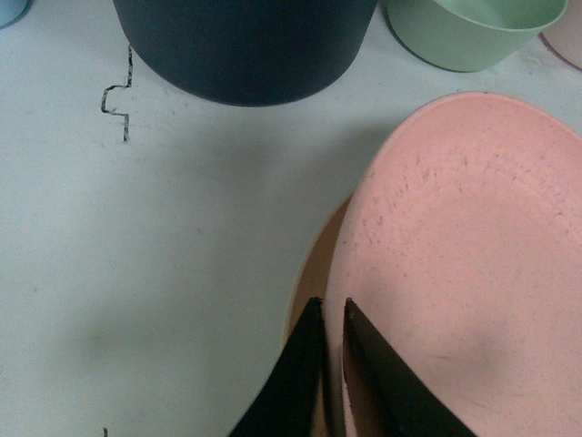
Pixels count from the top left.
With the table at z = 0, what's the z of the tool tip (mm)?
I'd estimate 73 millimeters.
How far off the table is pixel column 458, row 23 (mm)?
It's 40 millimeters up.
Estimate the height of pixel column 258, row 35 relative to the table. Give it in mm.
Its height is 55 millimeters.
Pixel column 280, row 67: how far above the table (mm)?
It's 34 millimeters up.
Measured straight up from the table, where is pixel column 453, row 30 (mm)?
Its height is 34 millimeters.
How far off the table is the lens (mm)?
The camera is at 172 millimeters.
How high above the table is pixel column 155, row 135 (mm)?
It's 0 millimeters up.
